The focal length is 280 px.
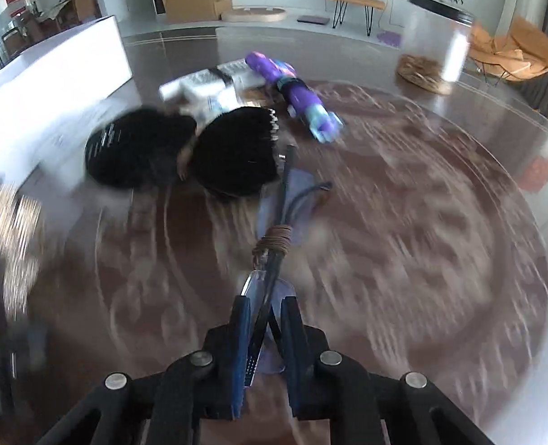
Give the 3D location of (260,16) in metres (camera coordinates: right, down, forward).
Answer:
(-0.094, -1.843, 1.987)

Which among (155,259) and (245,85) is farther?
(245,85)

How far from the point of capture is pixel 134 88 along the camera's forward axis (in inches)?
10.83

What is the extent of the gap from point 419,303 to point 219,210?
0.417ft

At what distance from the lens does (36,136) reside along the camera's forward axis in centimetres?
21.2

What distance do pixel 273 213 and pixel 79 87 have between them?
0.961 feet

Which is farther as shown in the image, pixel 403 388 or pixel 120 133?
pixel 120 133

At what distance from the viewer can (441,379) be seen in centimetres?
10.5

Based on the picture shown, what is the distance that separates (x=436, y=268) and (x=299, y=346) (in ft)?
0.349

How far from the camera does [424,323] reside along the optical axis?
0.404 ft

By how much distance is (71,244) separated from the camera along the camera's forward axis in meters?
0.153

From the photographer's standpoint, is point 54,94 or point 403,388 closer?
point 403,388

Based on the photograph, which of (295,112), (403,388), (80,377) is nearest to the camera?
(403,388)

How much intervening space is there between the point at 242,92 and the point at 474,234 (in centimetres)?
21.7

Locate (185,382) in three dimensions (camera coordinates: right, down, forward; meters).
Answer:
(-0.023, 0.042, 0.061)

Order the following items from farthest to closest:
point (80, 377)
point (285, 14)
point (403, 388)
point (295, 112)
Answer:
point (285, 14) → point (295, 112) → point (80, 377) → point (403, 388)

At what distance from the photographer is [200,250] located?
0.493ft

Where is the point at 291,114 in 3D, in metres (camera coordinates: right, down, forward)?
(0.015, -0.086, 0.211)

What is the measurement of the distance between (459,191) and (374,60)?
232 millimetres

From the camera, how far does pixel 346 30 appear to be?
1.845m

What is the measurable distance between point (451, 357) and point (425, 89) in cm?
29.1

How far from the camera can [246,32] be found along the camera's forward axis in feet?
1.234

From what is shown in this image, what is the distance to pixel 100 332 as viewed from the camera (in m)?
0.121
